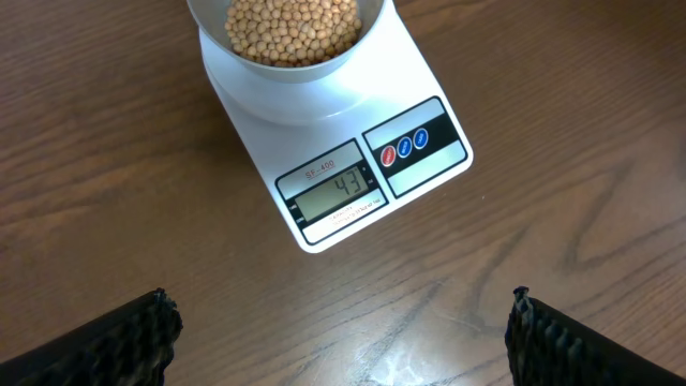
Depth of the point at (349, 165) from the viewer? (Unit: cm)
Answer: around 25.8 centimeters
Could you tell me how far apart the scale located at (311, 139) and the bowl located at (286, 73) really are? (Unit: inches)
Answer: around 2.3 inches
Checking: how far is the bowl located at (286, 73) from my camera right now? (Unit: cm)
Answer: around 20.8 centimeters
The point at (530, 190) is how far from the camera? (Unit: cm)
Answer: around 28.7 centimeters
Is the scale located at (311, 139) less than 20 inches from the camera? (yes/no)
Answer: yes
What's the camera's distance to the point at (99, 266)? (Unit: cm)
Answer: around 25.3 centimeters
